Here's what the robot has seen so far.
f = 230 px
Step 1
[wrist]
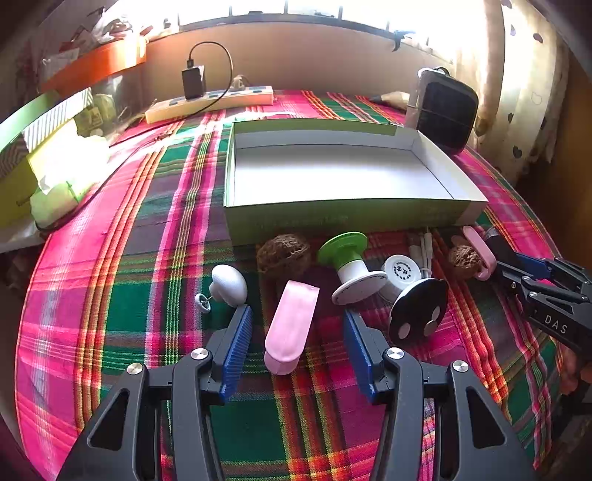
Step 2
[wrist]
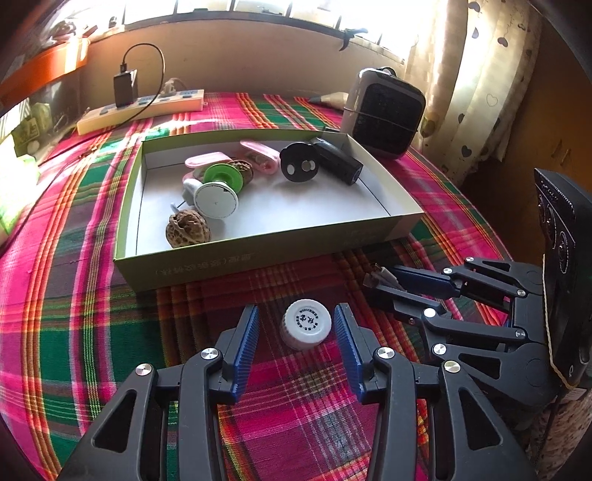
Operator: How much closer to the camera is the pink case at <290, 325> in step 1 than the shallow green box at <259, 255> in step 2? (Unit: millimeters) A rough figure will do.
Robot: 38 mm
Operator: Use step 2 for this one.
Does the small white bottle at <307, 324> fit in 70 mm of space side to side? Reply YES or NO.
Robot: YES
